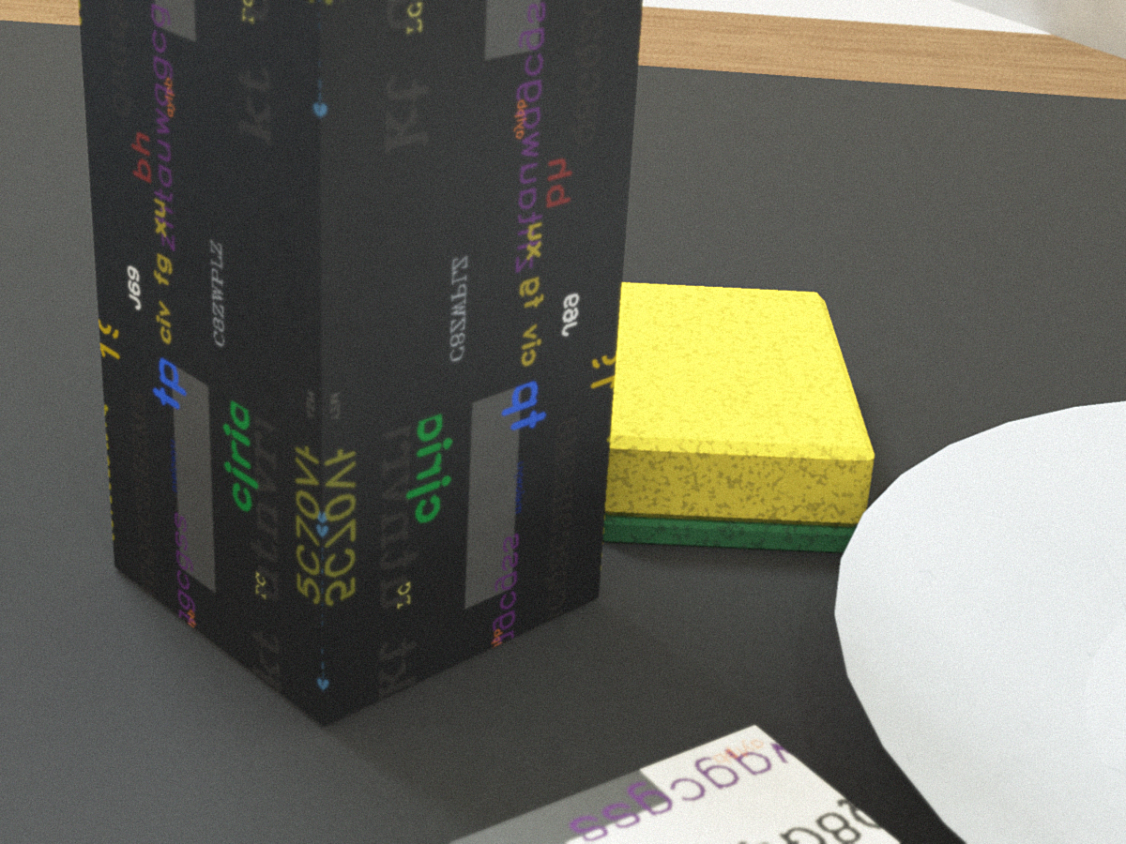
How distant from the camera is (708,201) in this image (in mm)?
575

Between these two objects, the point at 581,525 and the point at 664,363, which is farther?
the point at 664,363

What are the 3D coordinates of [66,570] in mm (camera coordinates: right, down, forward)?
(-98, 29, 362)

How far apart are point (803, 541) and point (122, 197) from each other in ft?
0.51

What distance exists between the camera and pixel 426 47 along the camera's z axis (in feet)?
0.92

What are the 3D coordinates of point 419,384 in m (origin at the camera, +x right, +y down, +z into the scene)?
(-0.024, -0.006, 0.306)

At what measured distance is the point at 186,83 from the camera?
29.5 cm

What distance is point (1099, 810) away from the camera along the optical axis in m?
0.30

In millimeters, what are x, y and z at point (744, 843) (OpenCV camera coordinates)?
(25, 58, 255)

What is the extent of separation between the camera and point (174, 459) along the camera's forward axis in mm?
333

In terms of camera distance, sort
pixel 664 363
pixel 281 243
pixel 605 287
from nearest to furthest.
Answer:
1. pixel 281 243
2. pixel 605 287
3. pixel 664 363

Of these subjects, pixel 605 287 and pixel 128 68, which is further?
pixel 605 287

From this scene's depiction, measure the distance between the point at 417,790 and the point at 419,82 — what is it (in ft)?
0.38

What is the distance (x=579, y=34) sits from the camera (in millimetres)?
302

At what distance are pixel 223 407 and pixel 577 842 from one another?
105 mm

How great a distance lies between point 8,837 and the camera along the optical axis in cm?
29.1

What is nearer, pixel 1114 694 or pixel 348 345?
pixel 348 345

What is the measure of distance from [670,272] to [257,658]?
0.735 ft

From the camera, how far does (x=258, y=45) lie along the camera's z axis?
27.7 cm

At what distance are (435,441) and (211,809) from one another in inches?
2.79

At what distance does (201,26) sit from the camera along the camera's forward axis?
28.7 centimetres

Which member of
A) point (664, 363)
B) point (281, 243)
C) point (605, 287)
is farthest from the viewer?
point (664, 363)

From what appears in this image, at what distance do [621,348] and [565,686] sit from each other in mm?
100
